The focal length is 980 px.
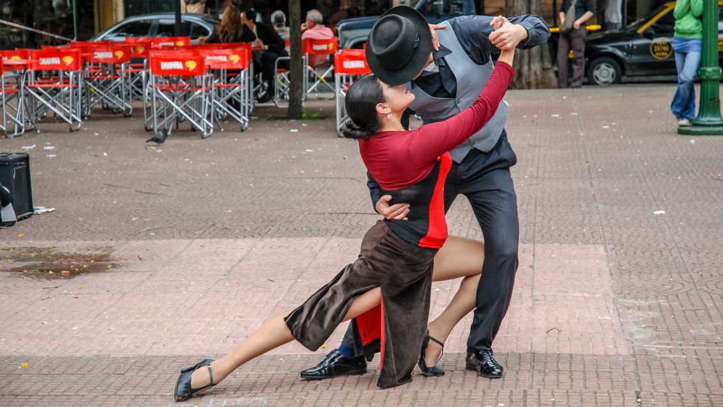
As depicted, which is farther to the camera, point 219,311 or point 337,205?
point 337,205

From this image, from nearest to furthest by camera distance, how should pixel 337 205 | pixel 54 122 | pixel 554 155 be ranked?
pixel 337 205
pixel 554 155
pixel 54 122

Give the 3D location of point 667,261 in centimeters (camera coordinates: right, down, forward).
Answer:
(203, 38, 646)

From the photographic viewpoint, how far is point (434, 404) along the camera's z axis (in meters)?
4.15

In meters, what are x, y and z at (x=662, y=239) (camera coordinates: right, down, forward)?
(2.17, 0.26, 7.05)

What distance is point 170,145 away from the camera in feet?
41.6

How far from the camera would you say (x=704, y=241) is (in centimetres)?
695

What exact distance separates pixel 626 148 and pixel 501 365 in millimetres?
7207

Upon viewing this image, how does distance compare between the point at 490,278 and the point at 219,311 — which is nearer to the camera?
the point at 490,278

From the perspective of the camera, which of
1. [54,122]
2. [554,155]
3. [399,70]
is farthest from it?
[54,122]

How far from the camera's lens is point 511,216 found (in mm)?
4355

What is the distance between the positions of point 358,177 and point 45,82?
7.11 meters

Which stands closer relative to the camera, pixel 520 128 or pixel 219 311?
pixel 219 311

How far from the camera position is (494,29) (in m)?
4.16

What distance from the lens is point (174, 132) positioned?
1395 centimetres

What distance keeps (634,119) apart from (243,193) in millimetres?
6763

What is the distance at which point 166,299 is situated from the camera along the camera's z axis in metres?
5.90

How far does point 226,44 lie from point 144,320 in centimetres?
1022

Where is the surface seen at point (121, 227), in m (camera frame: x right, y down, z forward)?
(-1.95, 0.20, 7.95)

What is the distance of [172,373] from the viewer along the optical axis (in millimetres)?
4625

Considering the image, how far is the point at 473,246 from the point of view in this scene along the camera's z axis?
4379mm

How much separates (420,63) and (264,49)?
13.0 m

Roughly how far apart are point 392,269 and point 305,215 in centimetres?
420
